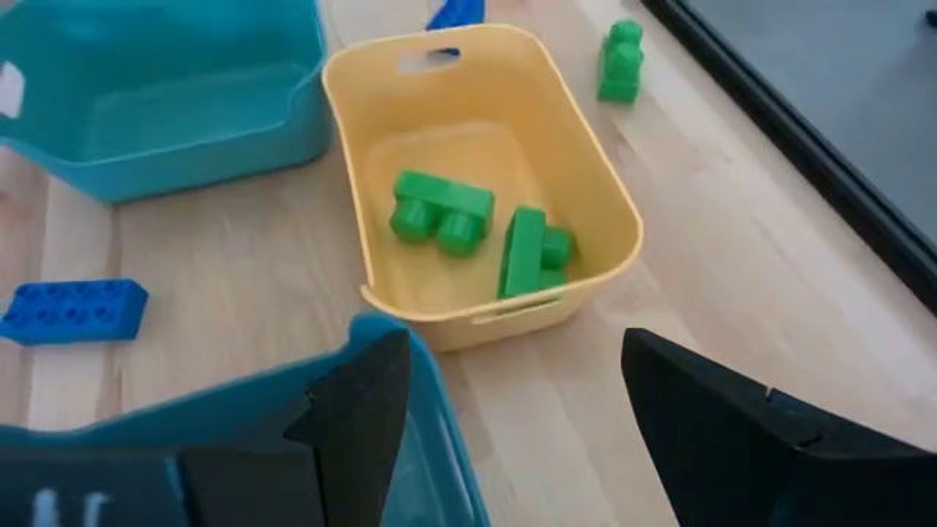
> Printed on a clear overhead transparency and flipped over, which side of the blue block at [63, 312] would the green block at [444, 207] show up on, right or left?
Left
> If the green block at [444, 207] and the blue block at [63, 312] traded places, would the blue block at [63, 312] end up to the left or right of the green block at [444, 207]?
Right
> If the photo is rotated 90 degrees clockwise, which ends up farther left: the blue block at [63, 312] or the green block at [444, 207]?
The blue block
